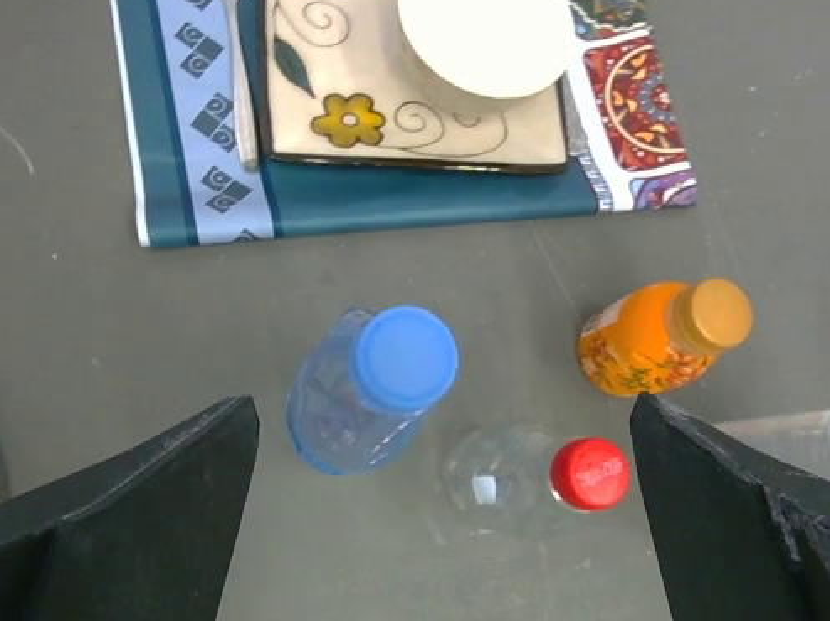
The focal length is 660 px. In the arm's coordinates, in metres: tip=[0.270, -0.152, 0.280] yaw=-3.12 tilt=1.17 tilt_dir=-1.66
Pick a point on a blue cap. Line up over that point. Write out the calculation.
Blue cap: pixel (404, 368)
Spot straight below the gripper: (363, 458)
Error right in the picture ≈ 0.000 m
Error up in the picture ≈ 0.020 m
Picture right, in the arm's axes = (cos(yaw), sin(yaw)) = (cos(-3.12), sin(-3.12)) = (-1.000, -0.022)
Picture up, in the arm's axes = (-sin(yaw), cos(yaw)) = (0.022, -1.000)
Move = error right * picture right + error up * picture up = 0.000 * (-1.000, -0.022) + 0.020 * (0.022, -1.000) = (0.000, -0.020) m
New position = tip + move = (0.270, -0.152) + (0.000, -0.020) = (0.270, -0.172) m
Length of the move = sqrt(0.000^2 + (-0.020)^2) = 0.02000 m
Lined up to begin with (within 0.02 m)? 0.02000 >= 0.02, so no
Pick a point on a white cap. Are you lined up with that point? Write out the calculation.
White cap: pixel (483, 15)
Spot straight below the gripper: (363, 458)
Error right in the picture ≈ 0.073 m
Error up in the picture ≈ 0.280 m
Picture right, in the arm's axes = (cos(yaw), sin(yaw)) = (cos(-3.12), sin(-3.12)) = (-1.000, -0.022)
Picture up, in the arm's axes = (-sin(yaw), cos(yaw)) = (0.022, -1.000)
Move = error right * picture right + error up * picture up = 0.073 * (-1.000, -0.022) + 0.280 * (0.022, -1.000) = (-0.067, -0.282) m
New position = tip + move = (0.270, -0.152) + (-0.067, -0.282) = (0.203, -0.434) m
Length of the move = sqrt((-0.067)^2 + (-0.282)^2) = 0.290 m
Lined up (within 0.02 m)? 0.290 >= 0.02, so no
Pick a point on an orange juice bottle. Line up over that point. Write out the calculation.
Orange juice bottle: pixel (657, 339)
Spot straight below the gripper: (363, 458)
Error right in the picture ≈ 0.175 m
Error up in the picture ≈ 0.076 m
Picture right, in the arm's axes = (cos(yaw), sin(yaw)) = (cos(-3.12), sin(-3.12)) = (-1.000, -0.022)
Picture up, in the arm's axes = (-sin(yaw), cos(yaw)) = (0.022, -1.000)
Move = error right * picture right + error up * picture up = 0.175 * (-1.000, -0.022) + 0.076 * (0.022, -1.000) = (-0.173, -0.080) m
New position = tip + move = (0.270, -0.152) + (-0.173, -0.080) = (0.097, -0.232) m
Length of the move = sqrt((-0.173)^2 + (-0.080)^2) = 0.191 m
Lined up to begin with (within 0.02 m)? 0.191 >= 0.02, so no
